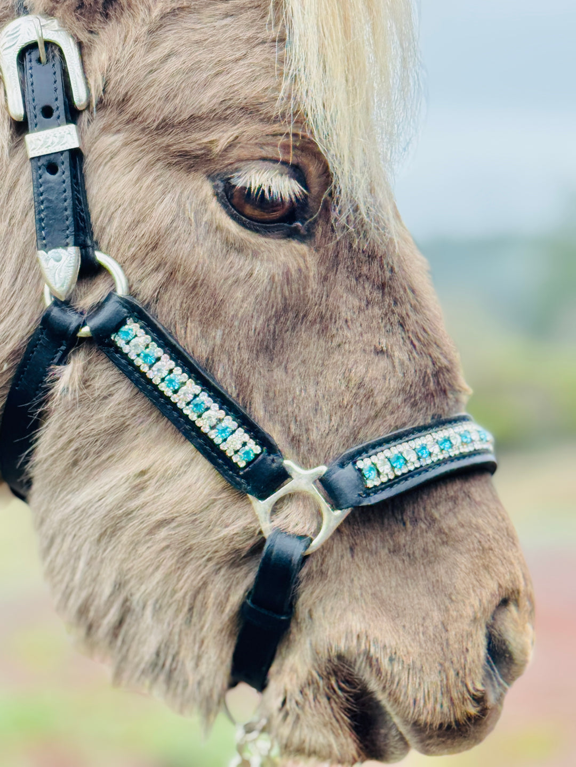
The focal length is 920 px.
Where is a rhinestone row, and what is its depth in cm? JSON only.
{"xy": [186, 394], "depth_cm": 39.7}
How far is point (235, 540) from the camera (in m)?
0.404
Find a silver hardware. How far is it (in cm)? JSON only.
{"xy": [310, 489], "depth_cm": 39.6}
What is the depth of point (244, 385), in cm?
40.1
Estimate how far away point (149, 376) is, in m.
0.398
